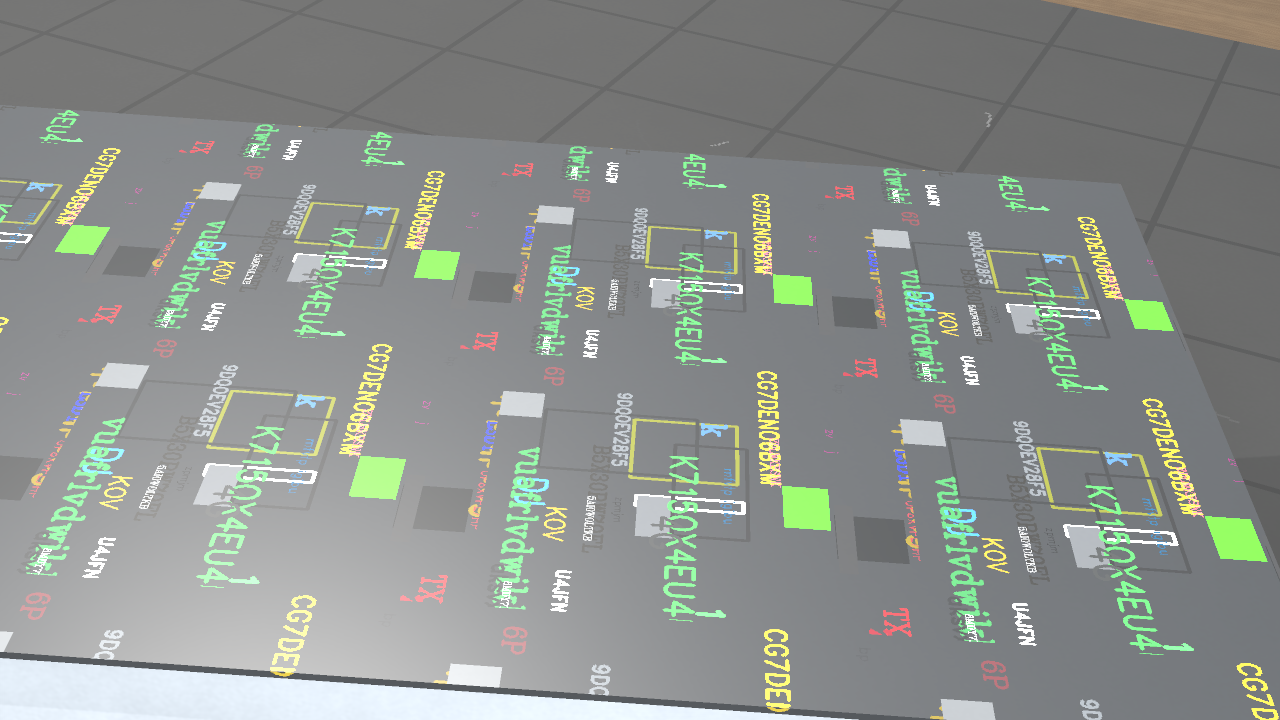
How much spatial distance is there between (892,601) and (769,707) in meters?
0.03

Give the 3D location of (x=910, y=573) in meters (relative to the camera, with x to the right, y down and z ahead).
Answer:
(0.035, 0.027, 0.225)

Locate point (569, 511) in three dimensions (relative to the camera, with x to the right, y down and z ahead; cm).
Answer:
(-0.9, 2.0, 23.2)

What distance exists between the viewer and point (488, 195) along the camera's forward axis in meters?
0.30

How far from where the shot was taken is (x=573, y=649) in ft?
0.69

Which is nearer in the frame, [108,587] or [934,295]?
[108,587]

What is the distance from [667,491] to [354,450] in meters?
0.04

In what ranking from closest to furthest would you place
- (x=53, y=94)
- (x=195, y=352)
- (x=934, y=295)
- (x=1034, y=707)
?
(x=1034, y=707)
(x=195, y=352)
(x=934, y=295)
(x=53, y=94)

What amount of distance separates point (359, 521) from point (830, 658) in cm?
6.3

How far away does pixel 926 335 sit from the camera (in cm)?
27.4

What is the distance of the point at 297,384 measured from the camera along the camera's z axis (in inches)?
9.97

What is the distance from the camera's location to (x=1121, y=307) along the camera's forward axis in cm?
28.5

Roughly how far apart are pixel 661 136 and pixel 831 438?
0.467 ft

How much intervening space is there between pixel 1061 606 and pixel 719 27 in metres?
0.24

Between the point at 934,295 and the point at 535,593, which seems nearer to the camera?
the point at 535,593

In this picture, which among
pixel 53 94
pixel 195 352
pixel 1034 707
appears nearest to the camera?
pixel 1034 707

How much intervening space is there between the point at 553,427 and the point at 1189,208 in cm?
17.5

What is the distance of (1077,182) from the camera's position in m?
0.32

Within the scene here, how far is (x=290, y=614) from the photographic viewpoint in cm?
21.2

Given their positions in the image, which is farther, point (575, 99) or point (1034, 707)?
point (575, 99)

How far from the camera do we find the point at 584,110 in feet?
1.26

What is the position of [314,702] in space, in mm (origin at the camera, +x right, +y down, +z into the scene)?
(-39, 41, 208)

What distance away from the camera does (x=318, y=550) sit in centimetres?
22.2
